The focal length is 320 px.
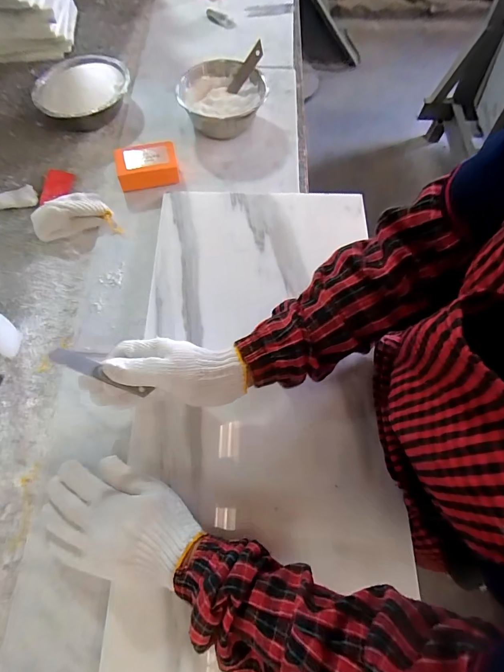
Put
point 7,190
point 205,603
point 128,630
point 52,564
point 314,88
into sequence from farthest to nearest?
1. point 314,88
2. point 7,190
3. point 52,564
4. point 128,630
5. point 205,603

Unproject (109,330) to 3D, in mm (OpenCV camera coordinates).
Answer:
(-191, -4, 420)

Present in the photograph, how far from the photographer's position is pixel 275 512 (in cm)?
32.6

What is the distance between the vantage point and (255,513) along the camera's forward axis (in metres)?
0.322

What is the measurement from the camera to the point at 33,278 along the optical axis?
0.462 metres

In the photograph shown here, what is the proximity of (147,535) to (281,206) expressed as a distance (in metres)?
0.468

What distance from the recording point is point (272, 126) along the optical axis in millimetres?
614

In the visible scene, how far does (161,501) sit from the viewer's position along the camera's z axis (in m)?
0.287

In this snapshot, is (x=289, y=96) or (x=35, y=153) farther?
(x=289, y=96)

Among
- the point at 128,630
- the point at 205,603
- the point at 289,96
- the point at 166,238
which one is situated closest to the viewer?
the point at 205,603

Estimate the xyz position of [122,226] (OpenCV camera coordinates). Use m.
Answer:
(-0.198, -0.159, 0.495)

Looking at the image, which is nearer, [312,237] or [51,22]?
[312,237]

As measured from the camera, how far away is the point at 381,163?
1844 millimetres

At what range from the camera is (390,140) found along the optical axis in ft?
6.737

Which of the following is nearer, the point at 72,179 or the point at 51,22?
the point at 72,179

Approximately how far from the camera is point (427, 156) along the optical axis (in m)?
1.810

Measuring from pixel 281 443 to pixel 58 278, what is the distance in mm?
390

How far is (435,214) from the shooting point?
272 mm

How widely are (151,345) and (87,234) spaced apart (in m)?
0.287

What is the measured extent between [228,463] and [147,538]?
0.370ft

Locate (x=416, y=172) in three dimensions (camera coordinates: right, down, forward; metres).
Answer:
(0.804, -0.789, 1.816)

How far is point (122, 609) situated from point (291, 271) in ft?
1.430

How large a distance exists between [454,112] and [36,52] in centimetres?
177.0
